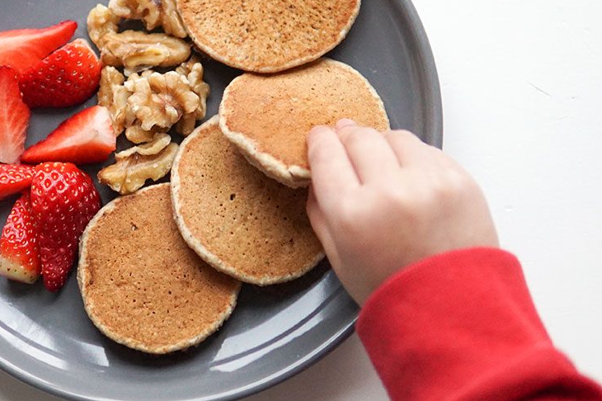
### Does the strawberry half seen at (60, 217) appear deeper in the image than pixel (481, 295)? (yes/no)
yes

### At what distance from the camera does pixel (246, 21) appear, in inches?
15.9 inches

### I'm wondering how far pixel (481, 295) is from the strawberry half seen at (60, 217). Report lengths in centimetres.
14.6 centimetres

